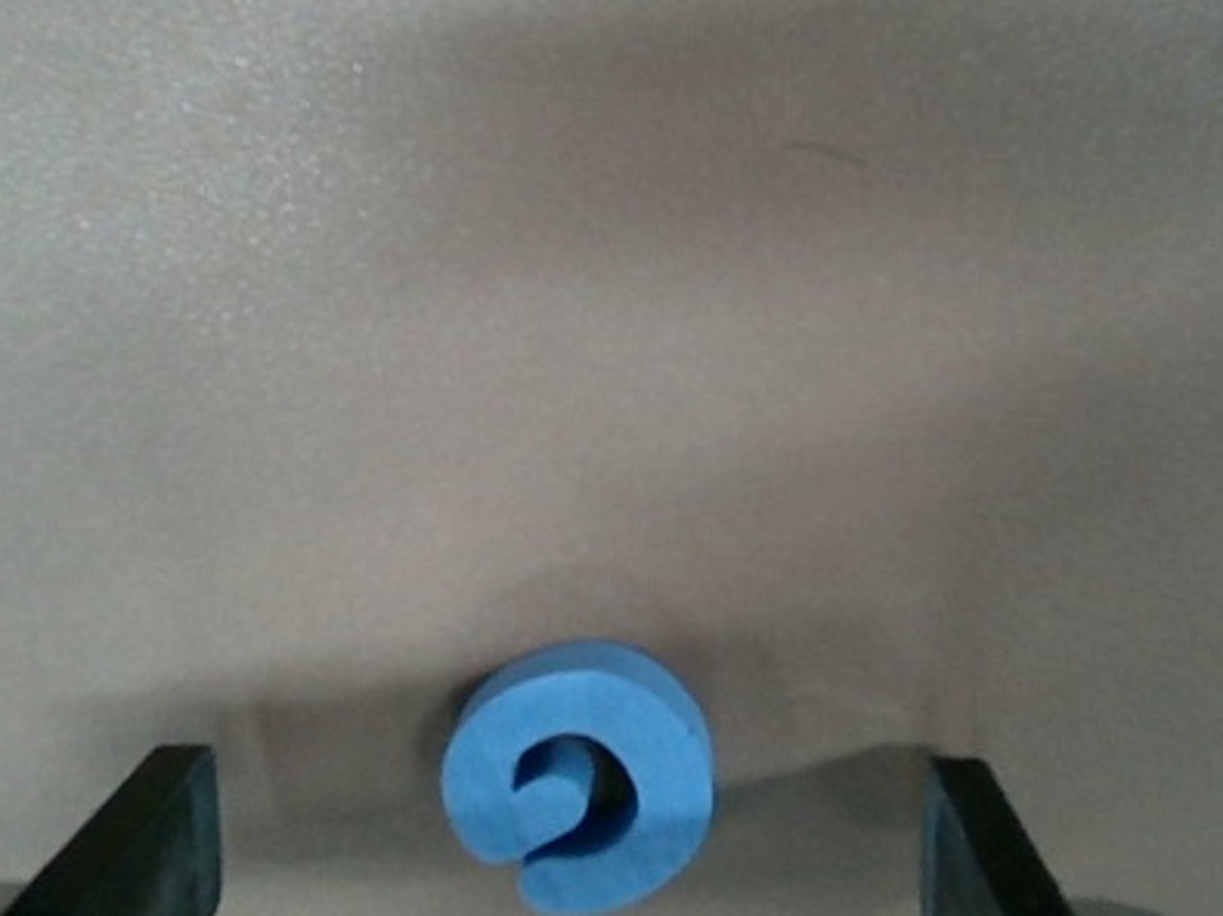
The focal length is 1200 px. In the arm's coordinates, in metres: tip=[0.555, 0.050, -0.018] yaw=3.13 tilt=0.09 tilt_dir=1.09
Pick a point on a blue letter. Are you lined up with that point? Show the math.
Blue letter: pixel (571, 775)
Where the gripper would land: (572, 813)
Gap right in the picture ≈ 0.002 m
Gap up in the picture ≈ 0.016 m
Picture right, in the arm's axes = (cos(yaw), sin(yaw)) = (cos(3.13), sin(3.13)) = (-1.000, 0.012)
Picture up, in the arm's axes = (-sin(yaw), cos(yaw)) = (-0.012, -1.000)
Move = gap right × picture right + gap up × picture up = 0.002 × (-1.000, 0.012) + 0.016 × (-0.012, -1.000) = (-0.002, -0.016) m
Goal = tip + move = (0.555, 0.050) + (-0.002, -0.016) = (0.553, 0.034) m
Length of the move = √((-0.002)² + (-0.016)²) = 0.016 m
Lined up (within 0.02 m)? 0.016 < 0.02, so yes
